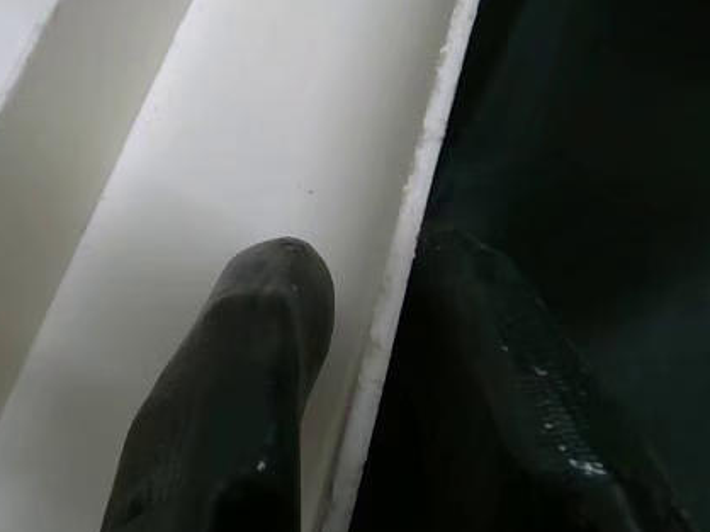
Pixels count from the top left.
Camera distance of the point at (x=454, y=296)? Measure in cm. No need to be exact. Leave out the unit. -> 7
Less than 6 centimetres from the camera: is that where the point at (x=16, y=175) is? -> nope
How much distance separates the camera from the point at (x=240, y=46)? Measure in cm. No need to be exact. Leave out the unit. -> 15
